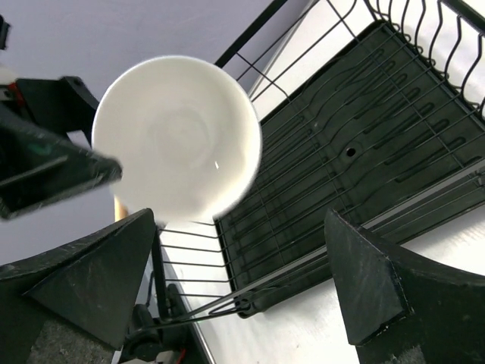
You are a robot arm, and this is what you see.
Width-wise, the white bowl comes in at 4.5 inches.
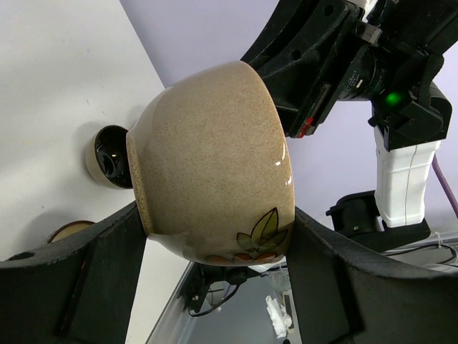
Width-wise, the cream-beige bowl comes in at 2.7 inches.
